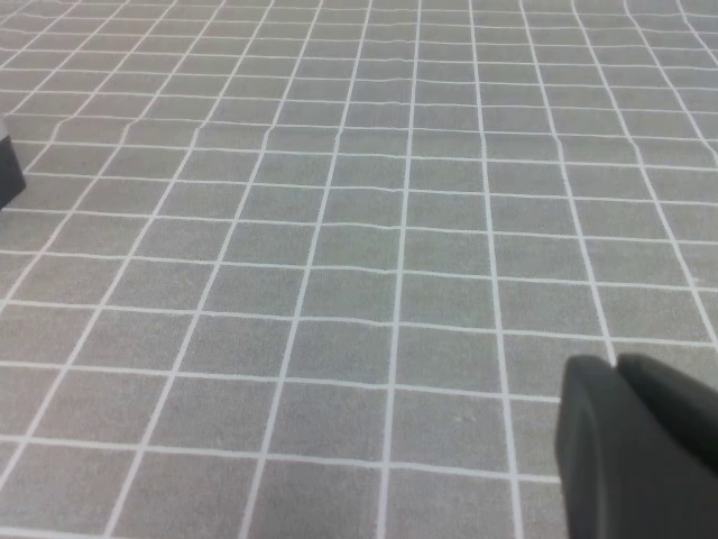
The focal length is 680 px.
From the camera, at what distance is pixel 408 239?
1.179 ft

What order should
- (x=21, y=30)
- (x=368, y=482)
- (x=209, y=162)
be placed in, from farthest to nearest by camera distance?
(x=21, y=30)
(x=209, y=162)
(x=368, y=482)

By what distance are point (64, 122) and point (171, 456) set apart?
1.011 ft

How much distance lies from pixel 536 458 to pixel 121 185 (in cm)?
28.7

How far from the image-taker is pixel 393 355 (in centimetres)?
29.5

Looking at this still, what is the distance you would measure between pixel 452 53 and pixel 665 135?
18.2 centimetres

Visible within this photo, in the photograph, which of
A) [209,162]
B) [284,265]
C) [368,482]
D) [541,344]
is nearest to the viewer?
[368,482]

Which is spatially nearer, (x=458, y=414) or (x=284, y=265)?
(x=458, y=414)

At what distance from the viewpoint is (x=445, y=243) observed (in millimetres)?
357

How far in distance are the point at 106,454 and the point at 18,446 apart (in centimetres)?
3.6

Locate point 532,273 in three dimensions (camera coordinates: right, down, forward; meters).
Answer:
(0.090, -0.002, 0.334)

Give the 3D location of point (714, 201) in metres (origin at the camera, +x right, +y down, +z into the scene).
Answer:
(0.199, -0.041, 0.374)

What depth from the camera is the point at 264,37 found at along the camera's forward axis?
574mm

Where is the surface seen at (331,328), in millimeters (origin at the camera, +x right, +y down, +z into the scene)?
(-8, 24, 309)

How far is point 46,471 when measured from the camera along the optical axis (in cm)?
25.5

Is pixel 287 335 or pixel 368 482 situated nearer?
pixel 368 482

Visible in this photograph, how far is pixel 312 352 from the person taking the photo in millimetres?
298

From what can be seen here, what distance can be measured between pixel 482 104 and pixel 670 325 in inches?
9.02

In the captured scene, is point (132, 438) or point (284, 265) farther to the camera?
point (284, 265)

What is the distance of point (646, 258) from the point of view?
339mm

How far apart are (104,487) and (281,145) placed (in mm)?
254

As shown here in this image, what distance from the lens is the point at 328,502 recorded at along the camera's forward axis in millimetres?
239

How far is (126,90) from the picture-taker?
20.04 inches
